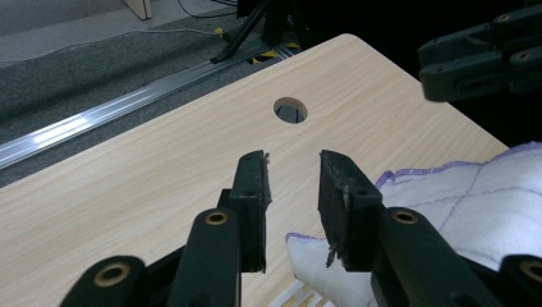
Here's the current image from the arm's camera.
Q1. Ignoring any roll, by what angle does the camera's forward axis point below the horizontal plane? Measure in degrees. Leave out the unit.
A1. 55

